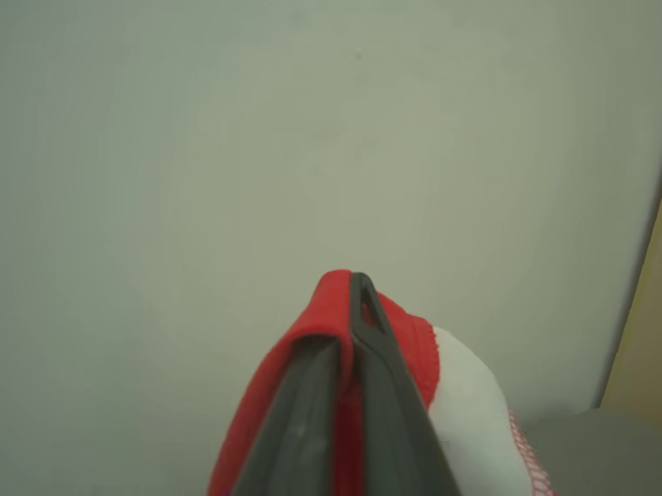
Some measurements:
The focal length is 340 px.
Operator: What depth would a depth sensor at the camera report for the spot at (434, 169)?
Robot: 18.9 inches
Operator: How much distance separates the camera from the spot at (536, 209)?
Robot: 21.4 inches
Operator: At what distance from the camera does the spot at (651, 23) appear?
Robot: 20.9 inches
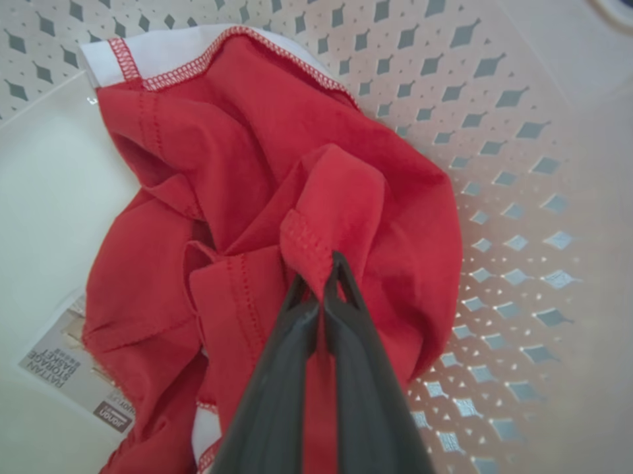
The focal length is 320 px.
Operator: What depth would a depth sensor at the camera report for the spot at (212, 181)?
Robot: 6.1 inches
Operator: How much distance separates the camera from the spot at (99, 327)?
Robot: 6.1 inches
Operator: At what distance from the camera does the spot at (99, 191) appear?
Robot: 6.4 inches
